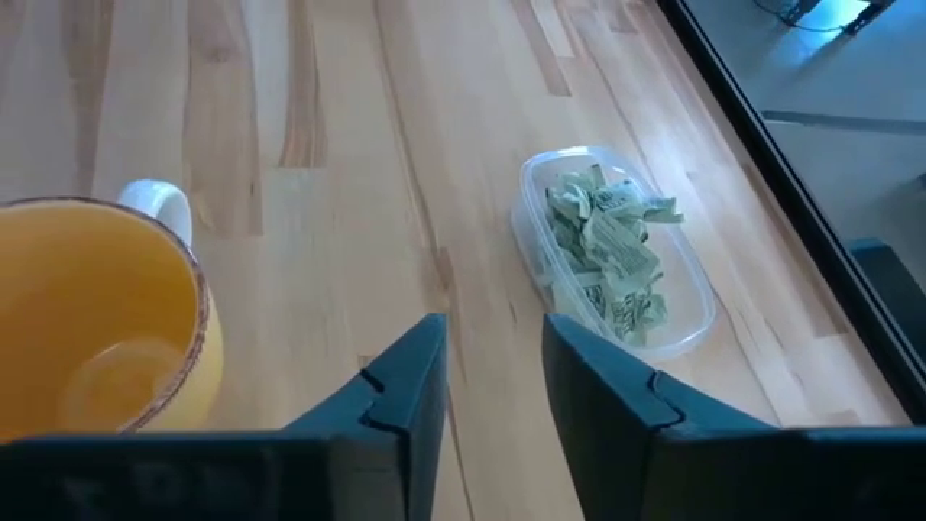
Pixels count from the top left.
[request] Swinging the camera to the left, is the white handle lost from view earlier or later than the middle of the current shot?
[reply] Later
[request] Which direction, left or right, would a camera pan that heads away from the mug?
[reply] Right
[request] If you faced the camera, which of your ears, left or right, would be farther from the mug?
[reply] Left
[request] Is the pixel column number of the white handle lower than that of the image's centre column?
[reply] Yes
